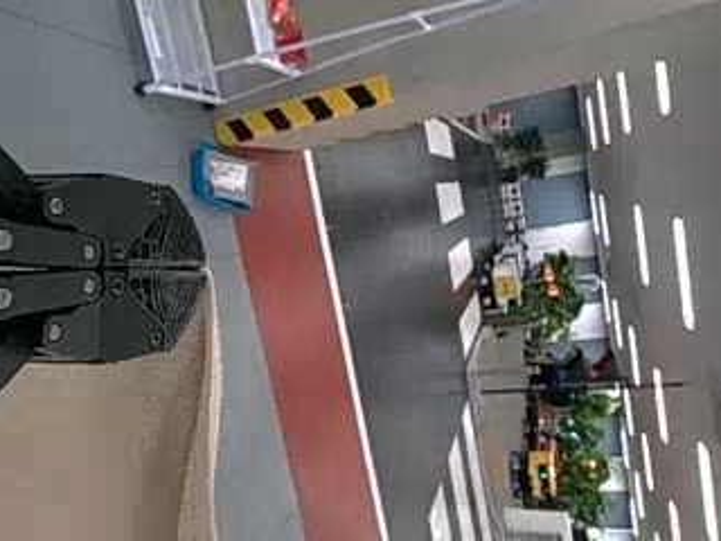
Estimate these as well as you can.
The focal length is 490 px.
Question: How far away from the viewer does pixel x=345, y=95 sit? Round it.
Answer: 189 centimeters.

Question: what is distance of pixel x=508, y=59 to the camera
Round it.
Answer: About 168 centimeters from the camera.

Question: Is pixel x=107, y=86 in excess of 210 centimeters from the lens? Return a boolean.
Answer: false

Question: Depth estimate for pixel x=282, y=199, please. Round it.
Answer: 260 centimeters.

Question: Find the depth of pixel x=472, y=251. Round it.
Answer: It's about 857 centimeters away.

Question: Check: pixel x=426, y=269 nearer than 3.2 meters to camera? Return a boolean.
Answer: false

